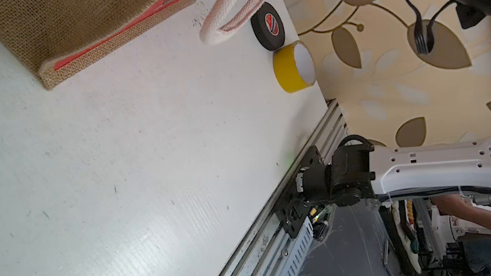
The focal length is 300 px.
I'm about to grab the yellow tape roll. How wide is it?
around 86 millimetres

